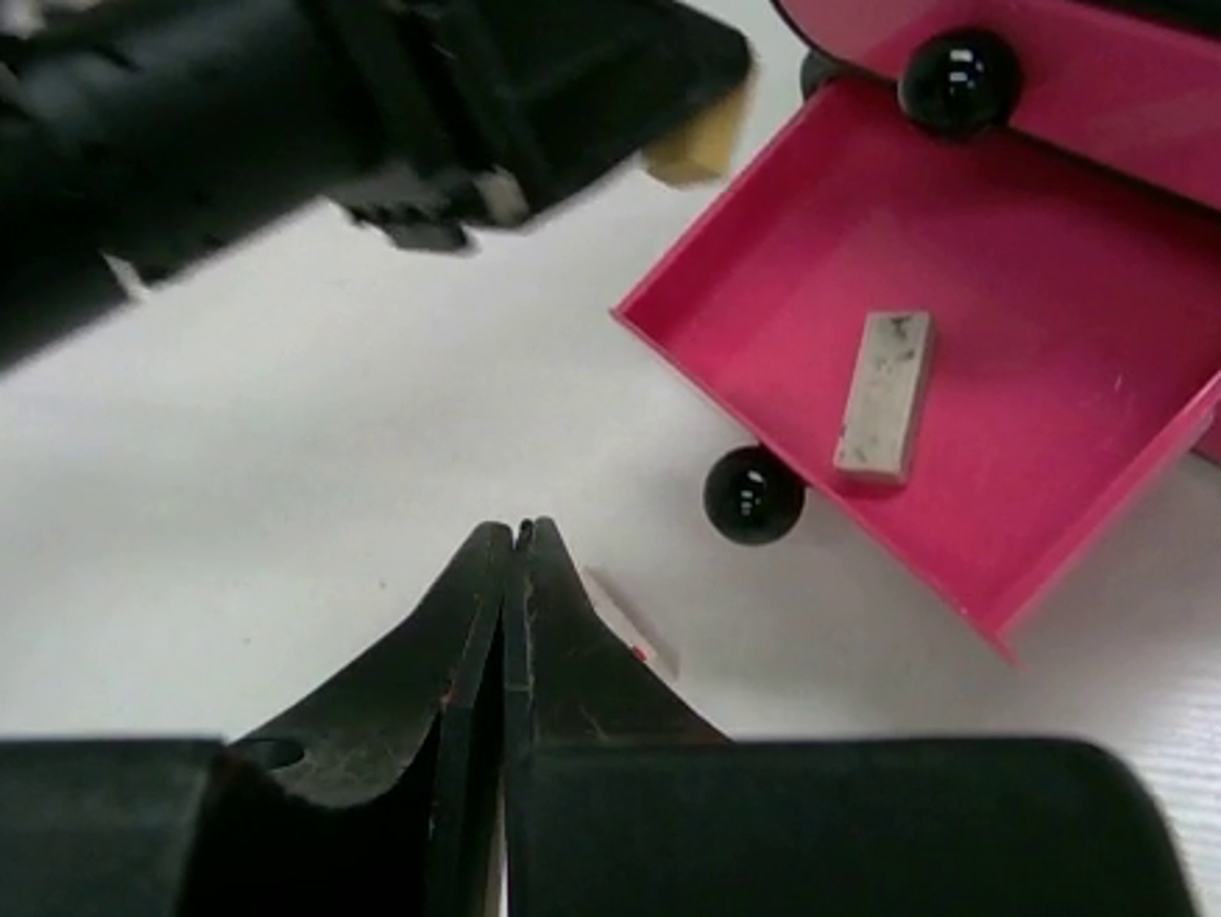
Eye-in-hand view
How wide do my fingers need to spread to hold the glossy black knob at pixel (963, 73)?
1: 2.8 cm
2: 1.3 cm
1
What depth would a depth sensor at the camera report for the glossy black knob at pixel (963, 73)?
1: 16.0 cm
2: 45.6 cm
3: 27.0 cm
3
